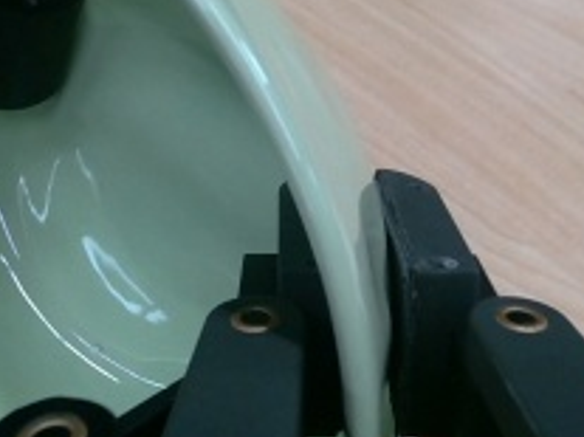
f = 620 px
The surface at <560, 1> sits 34cm from the camera.
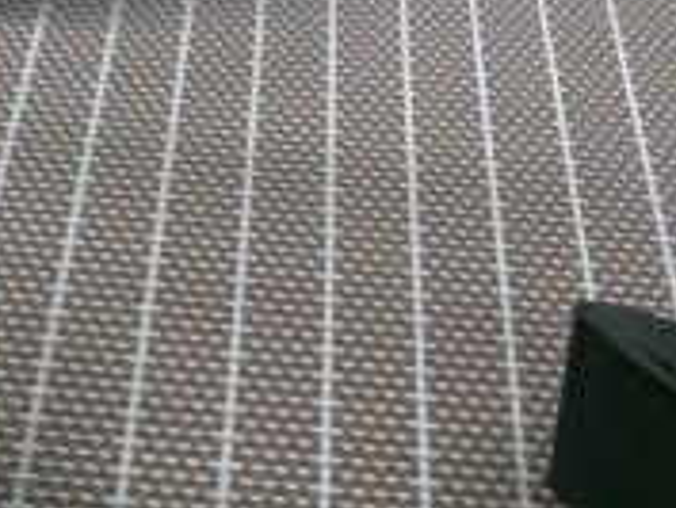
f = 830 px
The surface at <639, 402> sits 8cm from the camera.
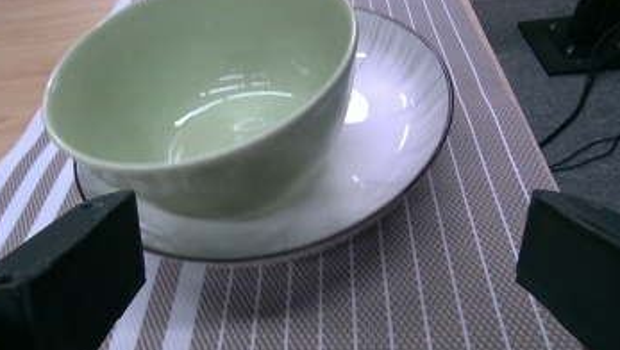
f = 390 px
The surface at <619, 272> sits 6cm from the camera.
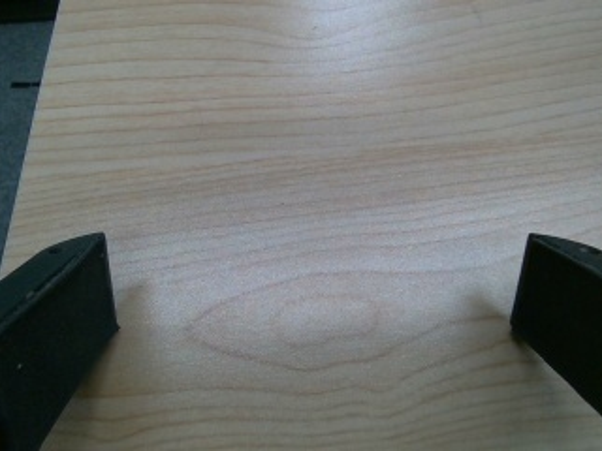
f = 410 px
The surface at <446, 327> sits 10cm from the camera.
